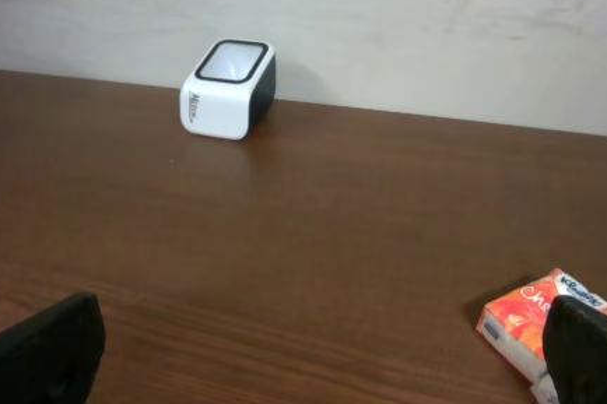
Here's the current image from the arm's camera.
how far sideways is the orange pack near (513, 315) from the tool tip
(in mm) Right: 119 millimetres.
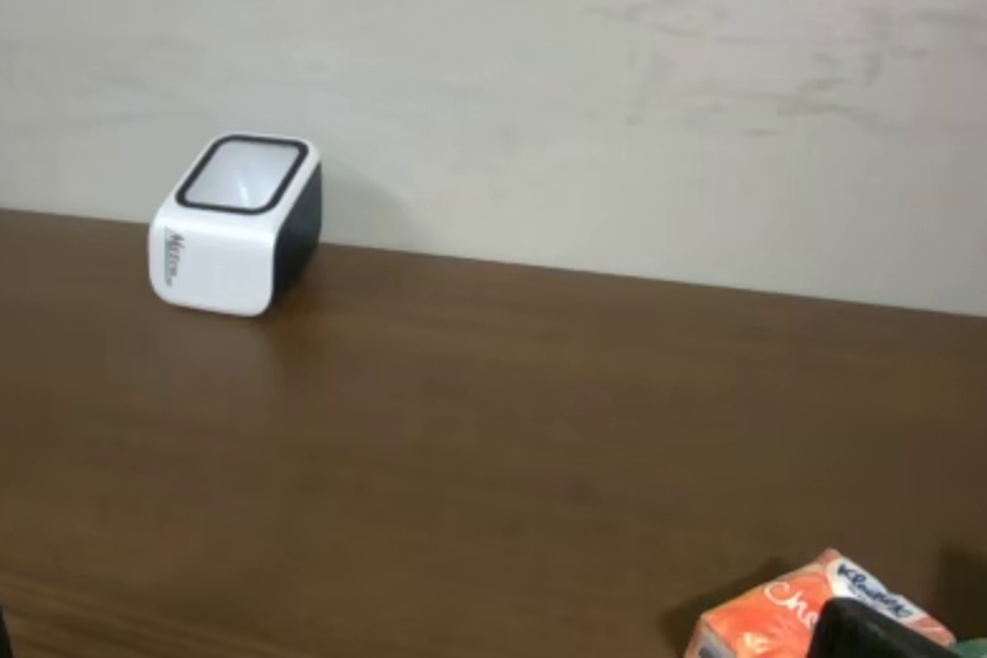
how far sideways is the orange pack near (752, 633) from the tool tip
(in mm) Right: 119 millimetres.
